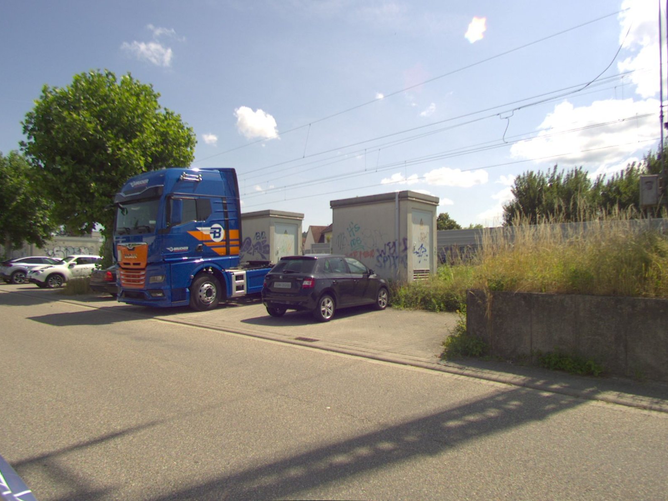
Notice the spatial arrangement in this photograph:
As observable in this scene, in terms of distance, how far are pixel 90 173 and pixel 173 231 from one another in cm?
696

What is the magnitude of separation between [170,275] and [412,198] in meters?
7.06

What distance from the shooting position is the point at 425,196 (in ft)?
42.6

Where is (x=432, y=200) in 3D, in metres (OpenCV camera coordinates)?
(3.11, -1.54, 13.34)

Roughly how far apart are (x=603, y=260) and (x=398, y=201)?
735cm

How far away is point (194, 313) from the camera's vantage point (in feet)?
34.9

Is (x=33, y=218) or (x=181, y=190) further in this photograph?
(x=33, y=218)

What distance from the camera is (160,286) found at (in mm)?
9950

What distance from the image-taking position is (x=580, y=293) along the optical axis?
5093 mm

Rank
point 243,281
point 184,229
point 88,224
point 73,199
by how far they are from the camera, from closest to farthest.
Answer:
1. point 184,229
2. point 243,281
3. point 73,199
4. point 88,224

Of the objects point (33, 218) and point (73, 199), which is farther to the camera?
point (33, 218)

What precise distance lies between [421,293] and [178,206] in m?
6.71

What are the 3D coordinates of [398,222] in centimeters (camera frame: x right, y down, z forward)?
(192, -80, 1244)

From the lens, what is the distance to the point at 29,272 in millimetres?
19293

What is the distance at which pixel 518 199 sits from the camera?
104 feet

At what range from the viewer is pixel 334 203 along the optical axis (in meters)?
14.2

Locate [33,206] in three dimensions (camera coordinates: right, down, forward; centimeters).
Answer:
(-2034, -287, 2744)

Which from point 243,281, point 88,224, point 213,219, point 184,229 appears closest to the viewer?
point 184,229

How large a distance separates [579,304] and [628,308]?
1.53 ft

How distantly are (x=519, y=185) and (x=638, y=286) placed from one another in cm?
2805

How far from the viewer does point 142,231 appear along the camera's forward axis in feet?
33.5

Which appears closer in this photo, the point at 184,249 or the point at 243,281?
the point at 184,249

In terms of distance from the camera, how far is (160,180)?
10.1 metres
